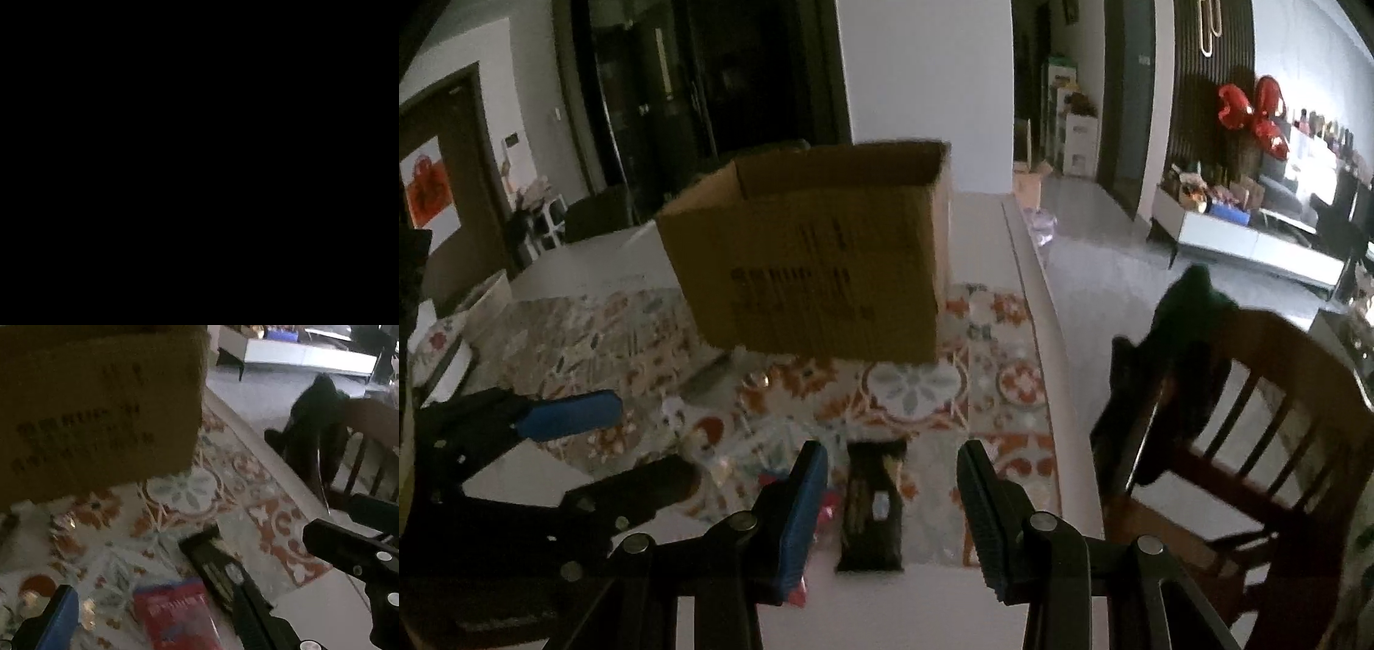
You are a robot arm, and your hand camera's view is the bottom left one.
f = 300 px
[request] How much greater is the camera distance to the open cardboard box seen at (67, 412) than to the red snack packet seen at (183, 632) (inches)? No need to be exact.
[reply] 1 in
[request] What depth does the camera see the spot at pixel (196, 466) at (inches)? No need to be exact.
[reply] 13 in
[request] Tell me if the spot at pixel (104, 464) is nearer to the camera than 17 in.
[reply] yes
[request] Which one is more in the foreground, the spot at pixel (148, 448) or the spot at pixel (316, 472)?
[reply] the spot at pixel (148, 448)
